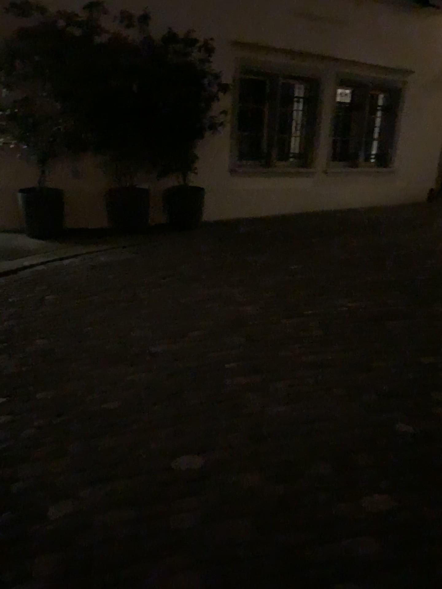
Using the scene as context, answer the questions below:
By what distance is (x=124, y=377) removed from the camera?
108 inches

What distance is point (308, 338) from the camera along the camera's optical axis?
10.7 feet

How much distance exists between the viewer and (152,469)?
2020mm

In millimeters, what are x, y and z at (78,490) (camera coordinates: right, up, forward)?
(-552, -786, 1903)

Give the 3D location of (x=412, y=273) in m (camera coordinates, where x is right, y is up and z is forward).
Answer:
(1.84, 0.14, 4.70)

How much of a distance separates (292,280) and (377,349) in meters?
1.50

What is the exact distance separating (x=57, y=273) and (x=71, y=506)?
10.4 ft

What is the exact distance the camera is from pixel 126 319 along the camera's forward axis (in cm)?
355

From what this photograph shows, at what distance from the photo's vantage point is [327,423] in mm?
2326

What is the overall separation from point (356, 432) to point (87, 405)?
4.34 ft

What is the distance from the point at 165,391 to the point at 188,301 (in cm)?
140

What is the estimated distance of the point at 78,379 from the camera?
2.72m

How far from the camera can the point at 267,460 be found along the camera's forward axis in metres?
2.08

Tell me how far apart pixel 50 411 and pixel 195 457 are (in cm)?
81

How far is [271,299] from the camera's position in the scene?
3996mm

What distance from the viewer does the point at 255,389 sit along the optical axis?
2.65 meters

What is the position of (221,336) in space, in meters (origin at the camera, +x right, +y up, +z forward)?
(0.01, -0.32, 3.30)
